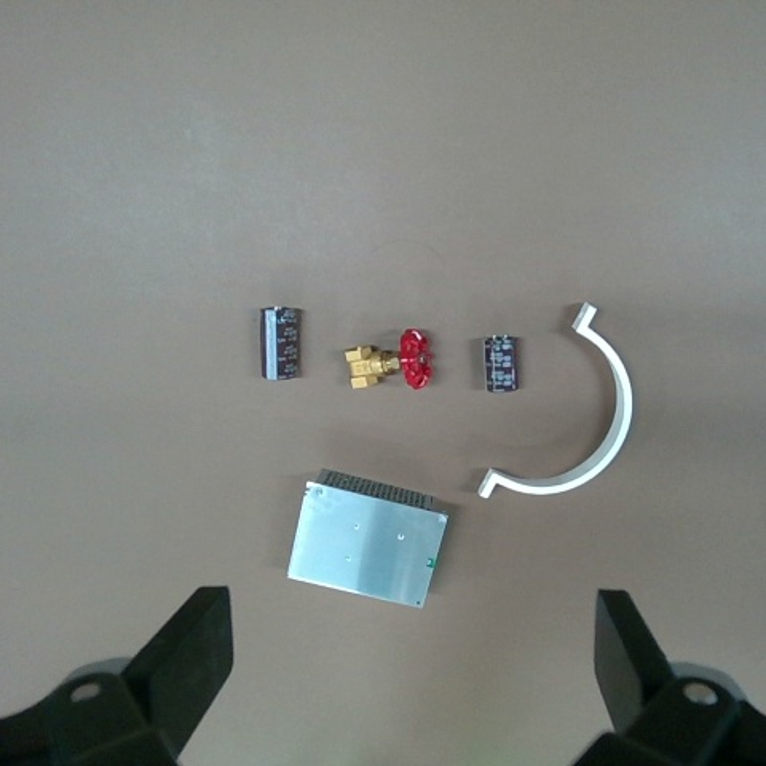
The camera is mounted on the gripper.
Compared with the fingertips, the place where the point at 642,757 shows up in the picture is lower.
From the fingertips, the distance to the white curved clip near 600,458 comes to 42.6 cm.
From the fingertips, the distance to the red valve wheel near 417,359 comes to 36.9 cm.
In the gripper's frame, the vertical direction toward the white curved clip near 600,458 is down.
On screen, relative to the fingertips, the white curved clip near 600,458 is higher.
